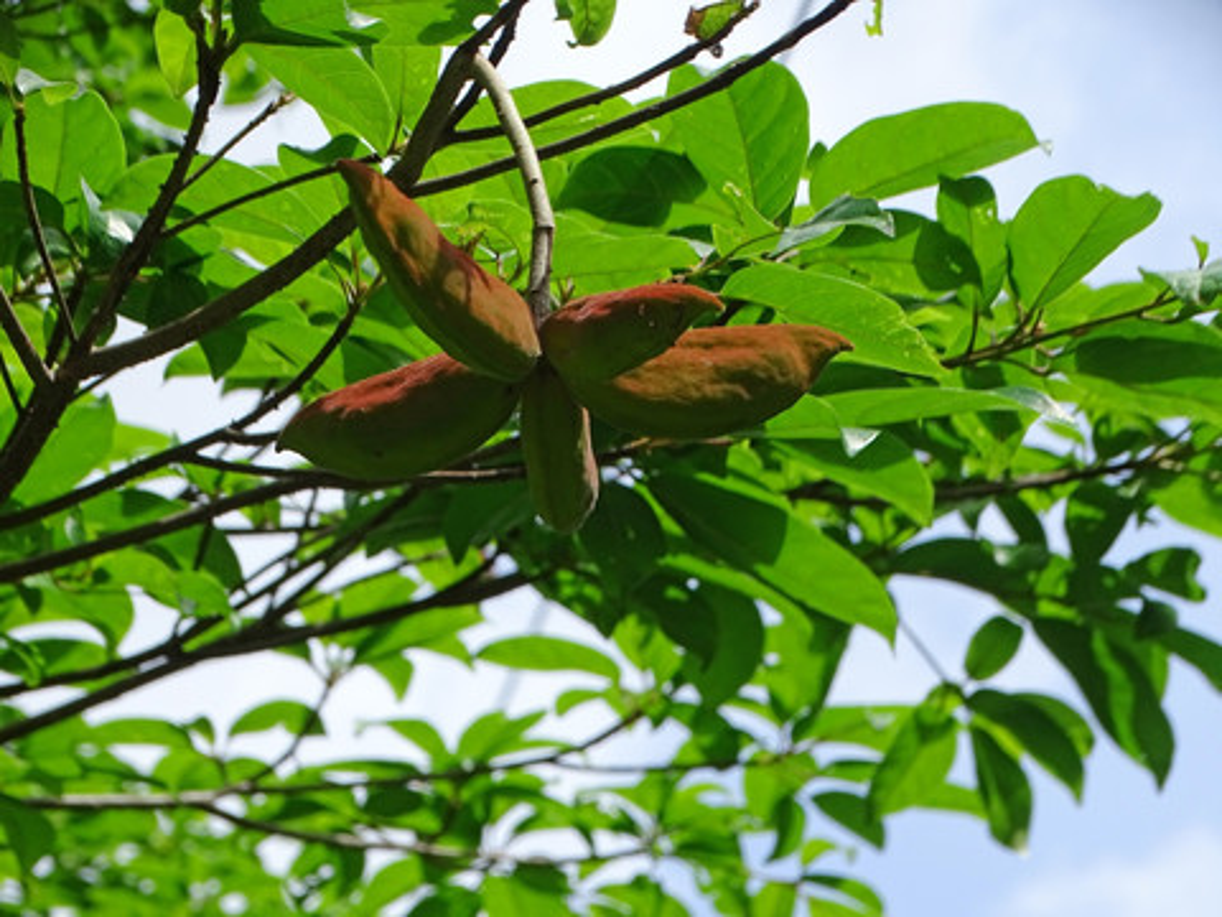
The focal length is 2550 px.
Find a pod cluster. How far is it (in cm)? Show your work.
Pixel: (543, 370)
Endpoints: (299, 411), (813, 380)
Size in pixels = √((813 − 299)² + (411 − 380)²) = 515 px
True size ≈ 15.9 cm
Depth = focal length × true size ÷ size in pixels = 2550 × 15.9 ÷ 515 = 78.7 cm
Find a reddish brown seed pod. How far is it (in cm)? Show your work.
Pixel: (714, 380)
Endpoints: (591, 411), (851, 347)
Size in pixels = √((851 − 591)² + (411 − 347)²) = 268 px
True size ≈ 8.3 cm
Depth = focal length × true size ÷ size in pixels = 2550 × 8.3 ÷ 268 = 79.0 cm
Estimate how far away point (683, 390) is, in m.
0.78
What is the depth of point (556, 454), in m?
0.80
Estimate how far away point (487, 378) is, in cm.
78.5
